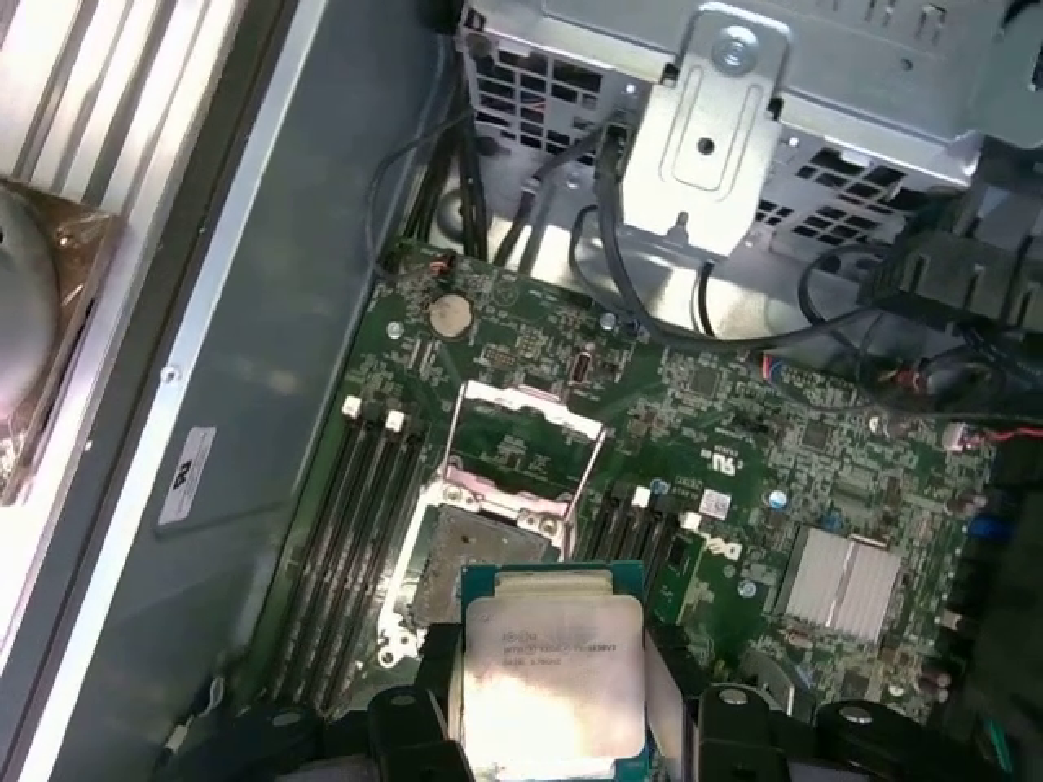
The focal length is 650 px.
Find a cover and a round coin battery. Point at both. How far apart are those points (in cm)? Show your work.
Cover: pixel (538, 408), depth ≈ 30.4 cm
Round coin battery: pixel (448, 311), depth ≈ 30.1 cm
Gap across the image ≈ 6.1 cm
Depth gap = 30.4 - 30.1 = 0.3 cm
Straight-line distance = sqrt(gap across the image^2 + depth gap^2) = sqrt(6.1^2 + 0.3^2) = 6.1 cm
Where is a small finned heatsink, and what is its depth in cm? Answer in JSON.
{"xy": [838, 584], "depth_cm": 28.9}
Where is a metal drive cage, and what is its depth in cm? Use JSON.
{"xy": [717, 149], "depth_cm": 22.7}
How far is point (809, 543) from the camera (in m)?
0.292
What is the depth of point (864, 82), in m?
0.228
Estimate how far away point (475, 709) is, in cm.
15.4
